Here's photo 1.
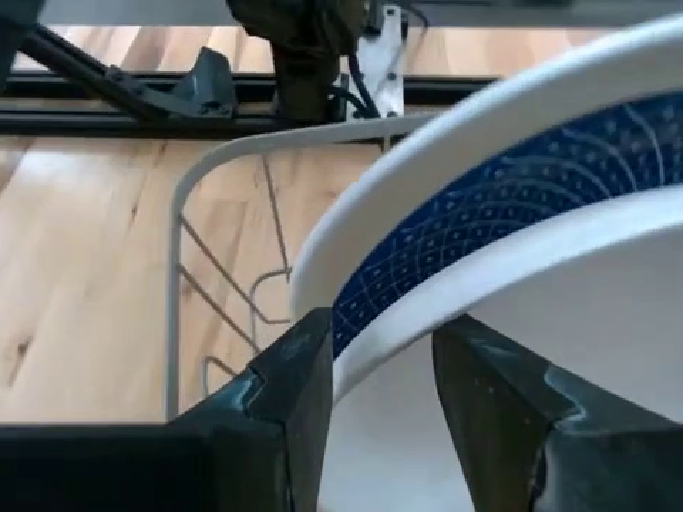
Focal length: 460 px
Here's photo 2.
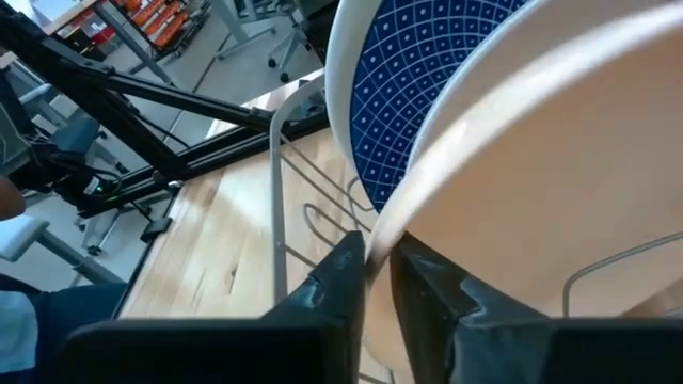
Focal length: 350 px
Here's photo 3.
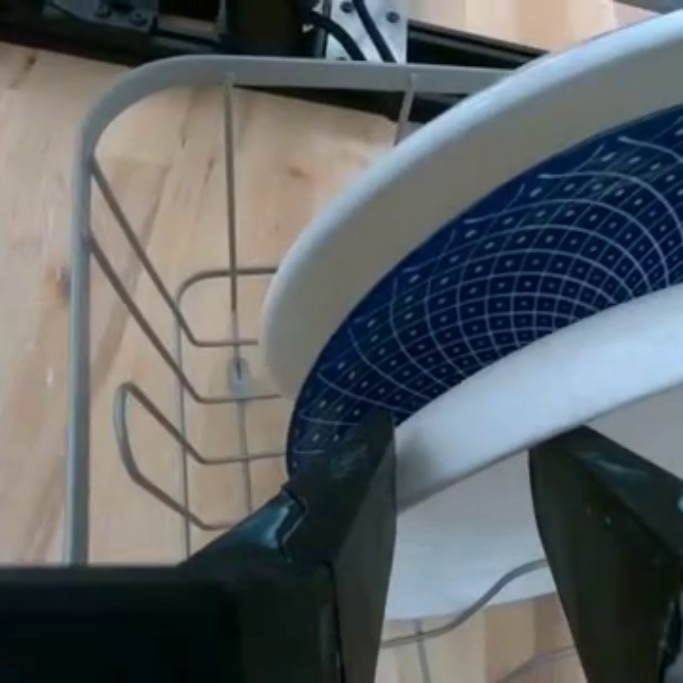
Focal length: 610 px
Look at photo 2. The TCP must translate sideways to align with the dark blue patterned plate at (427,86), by 1.4 inches to the right.
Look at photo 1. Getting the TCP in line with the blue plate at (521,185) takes 1.6 inches to the right and 1.2 inches up.
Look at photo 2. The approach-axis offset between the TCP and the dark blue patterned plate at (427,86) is 3.7 inches.
